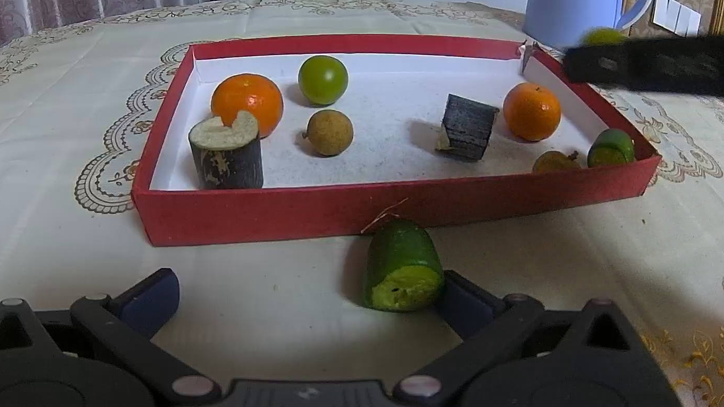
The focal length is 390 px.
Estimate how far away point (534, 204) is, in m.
0.175
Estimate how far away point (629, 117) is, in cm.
28.5
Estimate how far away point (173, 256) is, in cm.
16.2
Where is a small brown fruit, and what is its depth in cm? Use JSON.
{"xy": [328, 128], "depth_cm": 20.7}
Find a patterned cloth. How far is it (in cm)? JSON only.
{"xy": [19, 166], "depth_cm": 21.6}
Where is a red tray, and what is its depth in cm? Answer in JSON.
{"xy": [279, 213], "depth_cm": 15.7}
